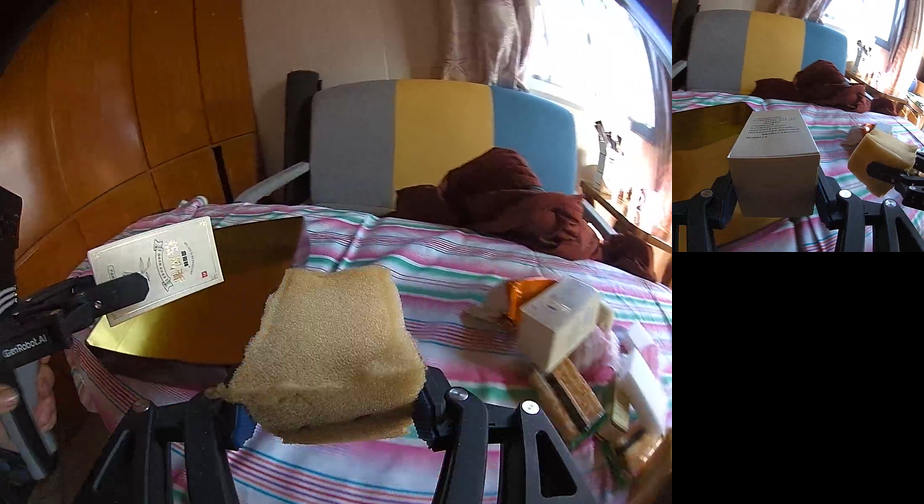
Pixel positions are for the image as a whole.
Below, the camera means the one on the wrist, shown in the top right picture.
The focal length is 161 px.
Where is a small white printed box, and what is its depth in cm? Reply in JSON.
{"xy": [776, 159], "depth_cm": 8.4}
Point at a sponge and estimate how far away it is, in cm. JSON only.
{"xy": [878, 159], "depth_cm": 15.2}
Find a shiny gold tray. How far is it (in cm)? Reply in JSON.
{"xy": [674, 161], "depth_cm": 25.2}
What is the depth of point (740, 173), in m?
0.088
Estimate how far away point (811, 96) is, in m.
0.595
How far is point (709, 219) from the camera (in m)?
0.063
